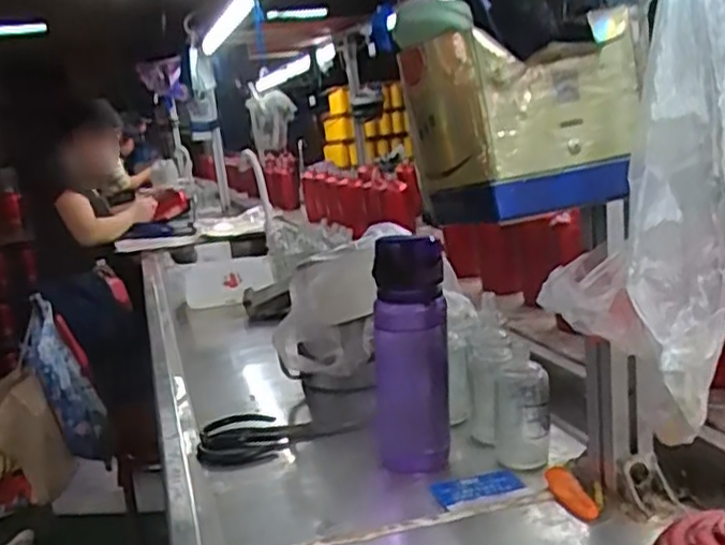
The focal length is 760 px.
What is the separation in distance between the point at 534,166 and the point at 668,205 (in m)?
0.095

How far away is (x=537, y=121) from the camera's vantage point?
0.539m

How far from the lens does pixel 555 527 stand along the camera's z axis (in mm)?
665

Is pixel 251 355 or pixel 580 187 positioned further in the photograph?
pixel 251 355

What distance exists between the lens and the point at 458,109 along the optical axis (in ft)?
1.803

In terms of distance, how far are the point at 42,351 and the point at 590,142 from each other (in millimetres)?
1163

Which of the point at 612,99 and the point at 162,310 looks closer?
the point at 612,99

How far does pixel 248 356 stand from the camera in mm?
1220

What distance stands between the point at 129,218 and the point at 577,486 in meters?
2.060

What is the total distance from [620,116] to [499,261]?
84.8 cm

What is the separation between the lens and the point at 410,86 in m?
0.598

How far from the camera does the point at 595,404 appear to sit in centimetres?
68.6

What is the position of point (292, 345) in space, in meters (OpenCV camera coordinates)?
(-0.086, 0.090, 0.926)

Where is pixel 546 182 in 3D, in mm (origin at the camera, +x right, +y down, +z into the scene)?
(133, -65, 549)

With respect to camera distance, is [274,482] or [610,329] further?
[274,482]

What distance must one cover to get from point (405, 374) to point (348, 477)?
123 millimetres

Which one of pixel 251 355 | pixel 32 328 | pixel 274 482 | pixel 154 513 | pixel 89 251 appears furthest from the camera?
pixel 89 251

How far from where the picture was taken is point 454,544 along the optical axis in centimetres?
65.9

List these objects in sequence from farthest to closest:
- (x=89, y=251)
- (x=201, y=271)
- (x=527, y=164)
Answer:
(x=89, y=251), (x=201, y=271), (x=527, y=164)

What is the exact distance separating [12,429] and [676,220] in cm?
123.8

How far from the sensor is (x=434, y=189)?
0.619m

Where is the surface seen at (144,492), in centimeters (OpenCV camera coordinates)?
(-57.8, 58.3, 199.2)

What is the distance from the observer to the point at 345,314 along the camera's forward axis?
0.948 m
